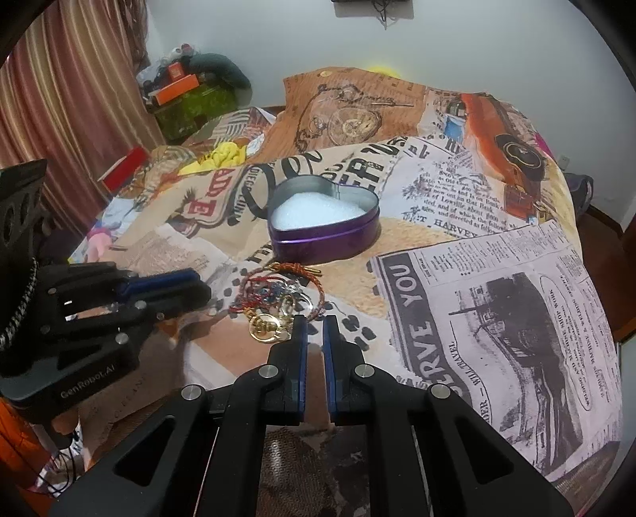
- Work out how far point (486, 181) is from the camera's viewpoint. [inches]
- About 9.6 in.
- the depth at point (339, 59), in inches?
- About 40.6 in.
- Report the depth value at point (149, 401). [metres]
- About 0.120 m.
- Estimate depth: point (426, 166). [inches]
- About 10.5 in.
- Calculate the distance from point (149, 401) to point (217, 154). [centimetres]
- About 58.5 cm.
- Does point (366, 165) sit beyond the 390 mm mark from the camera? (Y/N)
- N.
